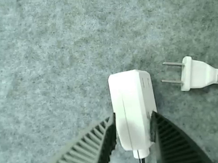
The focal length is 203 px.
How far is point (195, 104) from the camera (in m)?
0.150
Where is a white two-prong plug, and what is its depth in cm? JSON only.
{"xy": [198, 73], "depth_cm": 13.9}
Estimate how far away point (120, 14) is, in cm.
15.5
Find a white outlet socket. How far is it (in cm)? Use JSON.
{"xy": [131, 99], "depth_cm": 12.6}
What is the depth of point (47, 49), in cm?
15.7
